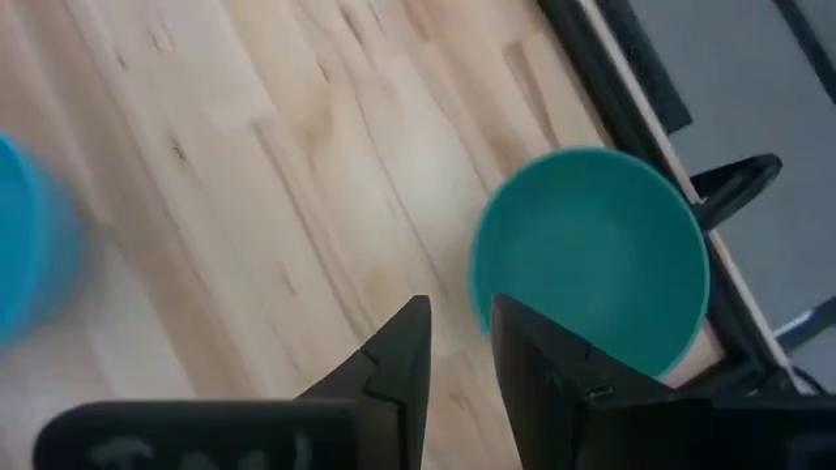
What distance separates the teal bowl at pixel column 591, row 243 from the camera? About 0.301 m.
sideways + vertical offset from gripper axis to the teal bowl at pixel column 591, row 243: Right 0.111 m, down 0.054 m.
